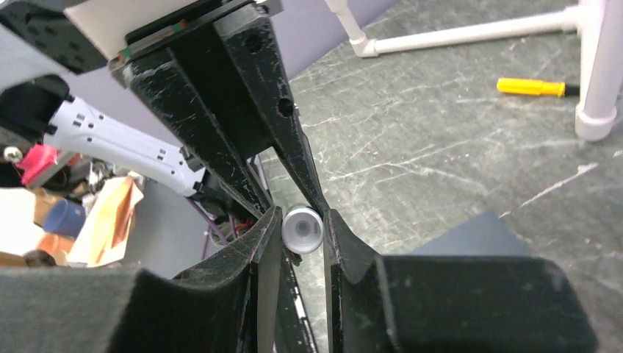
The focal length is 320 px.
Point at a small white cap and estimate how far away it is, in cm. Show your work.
Pixel: (301, 227)
Opposite edges: (302, 207), (302, 254)
Apparent span = 254 - 207 = 47 px
Actual span ≈ 2.1 cm
Distance from the camera = focal length · actual span / apparent span = 320 · 2.1 / 47 = 14.3 cm
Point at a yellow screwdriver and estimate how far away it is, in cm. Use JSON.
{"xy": [516, 86], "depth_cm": 46.0}
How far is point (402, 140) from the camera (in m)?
0.534
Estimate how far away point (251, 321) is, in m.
0.081
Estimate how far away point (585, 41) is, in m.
0.436
